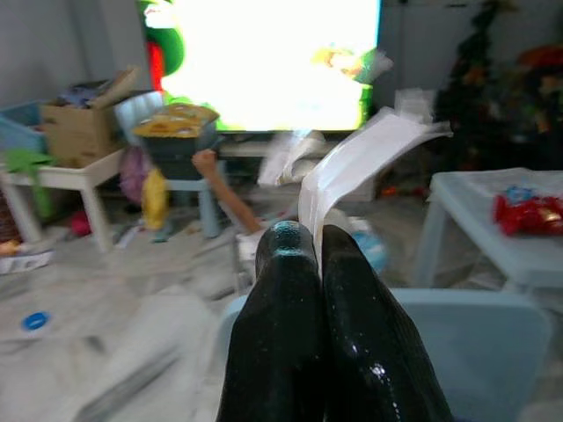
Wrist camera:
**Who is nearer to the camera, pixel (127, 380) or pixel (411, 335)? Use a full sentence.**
Of the two, pixel (127, 380) and pixel (411, 335), the one nearest the camera is pixel (411, 335).

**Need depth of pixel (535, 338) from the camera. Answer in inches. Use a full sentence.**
In camera coordinates, pixel (535, 338) has a depth of 14.8 inches.

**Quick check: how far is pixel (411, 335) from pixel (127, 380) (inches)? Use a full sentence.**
A string stretched from pixel (411, 335) to pixel (127, 380) would measure 43.3 inches.

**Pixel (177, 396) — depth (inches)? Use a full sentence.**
Along the camera's viewing axis, pixel (177, 396) is 36.4 inches out.

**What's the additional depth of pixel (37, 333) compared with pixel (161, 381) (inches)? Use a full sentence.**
Pixel (37, 333) is more remote from the camera than pixel (161, 381) by 6.3 inches.

